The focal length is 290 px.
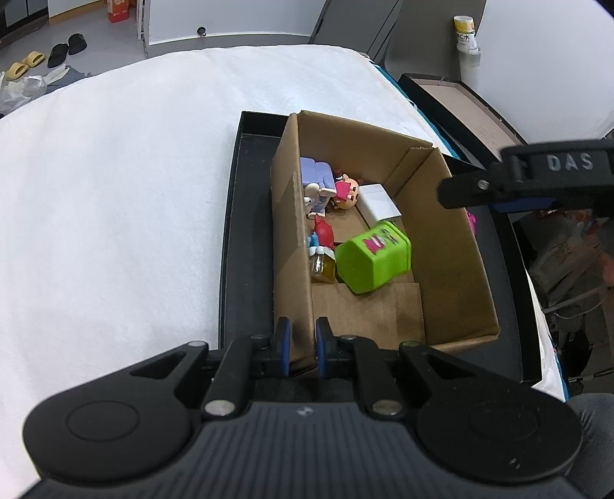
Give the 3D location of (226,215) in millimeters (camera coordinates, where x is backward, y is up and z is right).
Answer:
(-247, 36, -69)

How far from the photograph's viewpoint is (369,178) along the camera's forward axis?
0.301 m

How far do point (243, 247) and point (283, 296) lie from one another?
8.3 cm

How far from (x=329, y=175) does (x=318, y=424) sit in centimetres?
24.1

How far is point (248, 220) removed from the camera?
0.897 feet

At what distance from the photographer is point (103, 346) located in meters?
0.187

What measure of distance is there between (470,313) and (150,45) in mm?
1540

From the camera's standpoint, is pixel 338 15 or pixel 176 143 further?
pixel 338 15

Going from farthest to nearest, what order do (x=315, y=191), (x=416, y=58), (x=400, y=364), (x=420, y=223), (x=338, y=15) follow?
(x=338, y=15)
(x=416, y=58)
(x=420, y=223)
(x=315, y=191)
(x=400, y=364)

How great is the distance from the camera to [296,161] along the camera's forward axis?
200mm

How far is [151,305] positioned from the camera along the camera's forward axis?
0.215m

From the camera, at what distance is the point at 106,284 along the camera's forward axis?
0.686 feet

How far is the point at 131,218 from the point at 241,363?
9.09 inches

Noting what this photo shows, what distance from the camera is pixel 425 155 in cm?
26.9

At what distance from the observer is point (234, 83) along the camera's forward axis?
0.363 meters

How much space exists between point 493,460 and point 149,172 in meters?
0.332

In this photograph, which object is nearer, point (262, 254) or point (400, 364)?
point (400, 364)

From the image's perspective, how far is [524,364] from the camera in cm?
30.7

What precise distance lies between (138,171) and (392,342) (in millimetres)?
312

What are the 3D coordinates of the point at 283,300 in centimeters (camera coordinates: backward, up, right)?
(-19.4, -3.0, -1.4)

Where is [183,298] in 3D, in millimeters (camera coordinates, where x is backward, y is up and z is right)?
(-227, -36, -102)

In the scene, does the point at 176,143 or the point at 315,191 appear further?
the point at 176,143

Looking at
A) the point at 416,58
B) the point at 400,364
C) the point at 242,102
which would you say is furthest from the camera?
the point at 416,58
